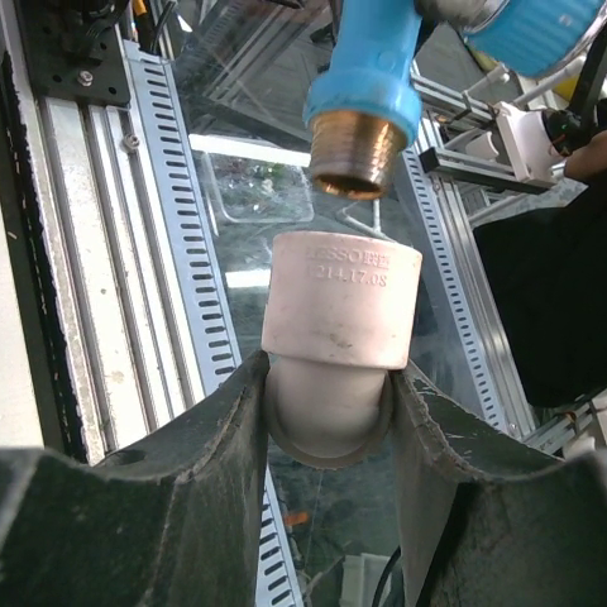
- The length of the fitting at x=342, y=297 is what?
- Approximately 5.7 cm.
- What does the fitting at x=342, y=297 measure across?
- Approximately 3.5 cm.
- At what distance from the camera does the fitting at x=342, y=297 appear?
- Approximately 10.8 cm.
